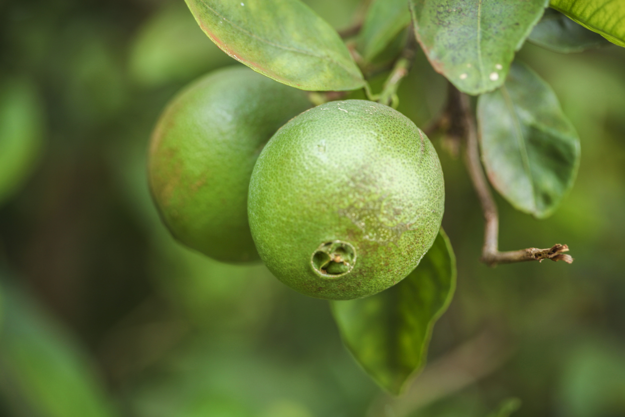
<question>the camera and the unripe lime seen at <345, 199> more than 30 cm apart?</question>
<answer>No</answer>
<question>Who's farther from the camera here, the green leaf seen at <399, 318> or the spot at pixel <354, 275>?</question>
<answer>The green leaf seen at <399, 318></answer>
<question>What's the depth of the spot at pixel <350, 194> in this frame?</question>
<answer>19.1 cm</answer>
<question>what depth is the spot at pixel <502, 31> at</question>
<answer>20.7 cm</answer>
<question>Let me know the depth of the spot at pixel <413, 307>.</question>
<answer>24.5 cm</answer>
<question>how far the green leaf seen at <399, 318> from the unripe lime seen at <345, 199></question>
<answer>7.9 cm</answer>
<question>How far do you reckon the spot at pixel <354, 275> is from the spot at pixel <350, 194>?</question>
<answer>2.3 cm</answer>
